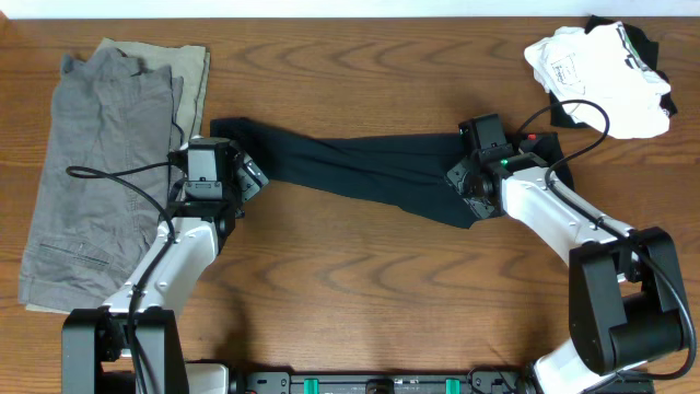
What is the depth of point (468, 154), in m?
0.75
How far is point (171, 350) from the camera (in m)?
0.44
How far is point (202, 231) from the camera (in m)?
0.59
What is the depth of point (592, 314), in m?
0.46
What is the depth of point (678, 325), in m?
0.46
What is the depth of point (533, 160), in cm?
65.6
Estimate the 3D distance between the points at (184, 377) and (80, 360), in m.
0.09
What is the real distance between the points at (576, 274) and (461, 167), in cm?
38.6
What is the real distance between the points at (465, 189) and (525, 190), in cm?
23.0
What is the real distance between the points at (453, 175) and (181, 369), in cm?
53.3
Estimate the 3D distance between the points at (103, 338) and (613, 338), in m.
0.47
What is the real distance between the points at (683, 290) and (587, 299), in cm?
8.8
